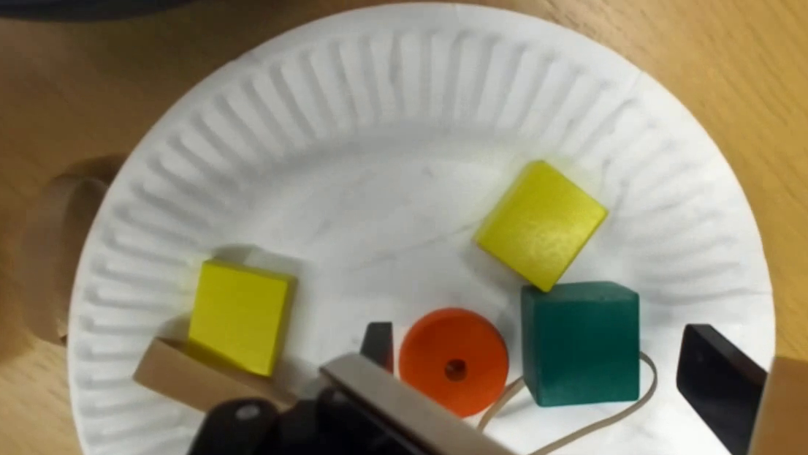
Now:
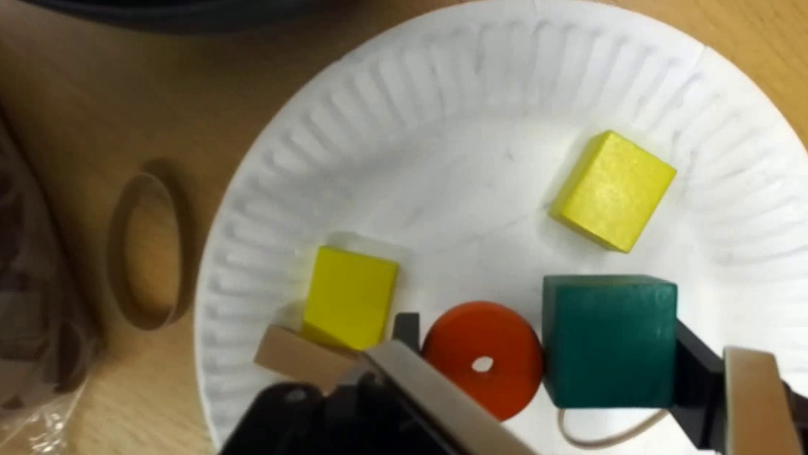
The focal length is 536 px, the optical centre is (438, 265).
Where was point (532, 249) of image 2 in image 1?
[449, 271]
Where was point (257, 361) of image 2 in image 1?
[136, 377]
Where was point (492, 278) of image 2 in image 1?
[403, 301]
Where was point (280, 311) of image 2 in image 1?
[168, 324]
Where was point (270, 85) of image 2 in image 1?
[170, 78]
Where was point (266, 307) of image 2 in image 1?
[152, 319]
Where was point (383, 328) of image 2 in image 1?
[279, 346]
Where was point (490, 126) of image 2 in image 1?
[407, 140]
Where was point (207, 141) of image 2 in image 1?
[98, 134]
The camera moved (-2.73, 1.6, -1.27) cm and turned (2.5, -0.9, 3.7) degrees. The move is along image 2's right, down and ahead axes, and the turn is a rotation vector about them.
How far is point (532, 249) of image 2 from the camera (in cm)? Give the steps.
Match in image 1: (449, 271)
Lens distortion: small
With the camera's turn undone = (449, 271) rotated by (-2.5, 0.9, -3.7) degrees = (459, 293)
Disparity in x = 459 - 532 = -73 px
Pixels from centre = 459 - 438 = 21 px
Depth = (focal length × move right - pixels from centre × move ahead) / disparity = (536 × (-2.73) - 21 × (-1.27)) / (-73) = (-1463.28 - (-26.67)) / (-73) = -1436.61 / (-73) = 19.7 cm
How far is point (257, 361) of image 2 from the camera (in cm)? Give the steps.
Match in image 1: (136, 377)
Lens distortion: small
With the camera's turn undone = (136, 377) rotated by (-2.5, 0.9, -3.7) degrees = (152, 420)
Disparity in x = 152 - 257 = -105 px
Pixels from centre = 152 - 438 = -286 px
Depth = (focal length × move right - pixels from centre × move ahead) / disparity = (536 × (-2.73) - (-286) × (-1.27)) / (-105) = (-1463.28 - 363.22) / (-105) = -1826.5 / (-105) = 17.4 cm
